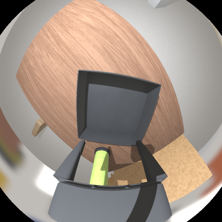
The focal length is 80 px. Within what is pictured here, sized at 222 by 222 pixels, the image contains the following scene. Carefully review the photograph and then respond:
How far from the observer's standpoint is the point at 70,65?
0.876ft

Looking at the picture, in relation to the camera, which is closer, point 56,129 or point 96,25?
point 96,25

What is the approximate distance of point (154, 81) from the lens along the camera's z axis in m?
0.286

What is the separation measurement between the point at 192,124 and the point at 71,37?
2.617 m

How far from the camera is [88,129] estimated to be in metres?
0.362

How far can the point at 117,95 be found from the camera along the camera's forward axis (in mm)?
311

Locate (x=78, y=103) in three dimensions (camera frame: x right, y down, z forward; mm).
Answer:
(-105, -26, 254)

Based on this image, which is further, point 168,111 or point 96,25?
point 168,111

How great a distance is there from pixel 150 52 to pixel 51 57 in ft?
1.348

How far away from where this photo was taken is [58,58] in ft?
0.823

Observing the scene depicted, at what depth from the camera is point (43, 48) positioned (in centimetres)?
22.1

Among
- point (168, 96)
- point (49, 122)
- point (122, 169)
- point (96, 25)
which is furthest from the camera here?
point (122, 169)

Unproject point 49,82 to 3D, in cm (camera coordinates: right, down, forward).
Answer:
(-28.2, -12.9, 29.2)

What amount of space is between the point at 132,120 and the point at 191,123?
2218 millimetres

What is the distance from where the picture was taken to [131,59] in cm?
25.7

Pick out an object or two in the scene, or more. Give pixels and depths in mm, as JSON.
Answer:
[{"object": "bin", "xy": [114, 107], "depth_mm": 330}]

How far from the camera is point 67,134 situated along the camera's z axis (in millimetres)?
402

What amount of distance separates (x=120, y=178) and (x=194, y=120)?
2213 mm
